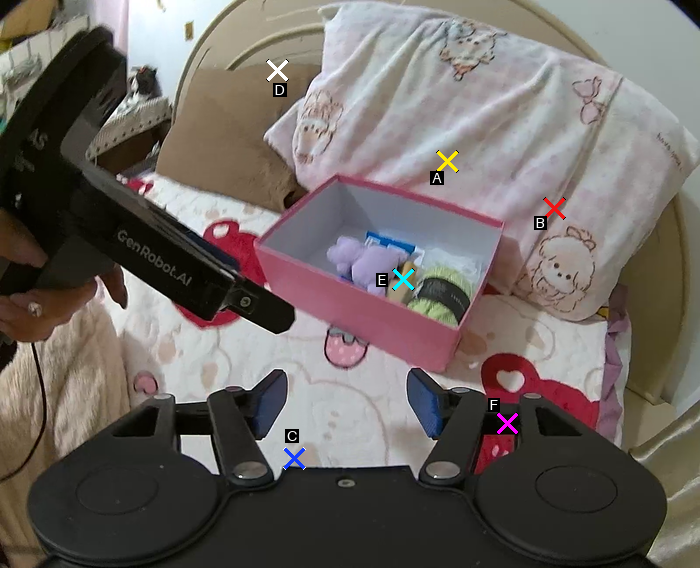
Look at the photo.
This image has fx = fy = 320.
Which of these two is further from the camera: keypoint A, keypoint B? Seen from the camera, of keypoint A and keypoint B the further one is keypoint A.
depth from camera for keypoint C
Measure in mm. The distance from the camera to keypoint C is 334 millimeters.
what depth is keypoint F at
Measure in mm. Keypoint F has a depth from the camera of 81 millimeters.
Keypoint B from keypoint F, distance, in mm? distance from keypoint B to keypoint F is roughly 414 millimeters
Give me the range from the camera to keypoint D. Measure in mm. The photo places keypoint D at a depth of 600 millimeters.
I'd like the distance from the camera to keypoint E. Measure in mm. The photo places keypoint E at a depth of 467 millimeters.
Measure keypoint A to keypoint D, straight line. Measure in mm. The actual distance between keypoint A and keypoint D is close to 476 millimeters.
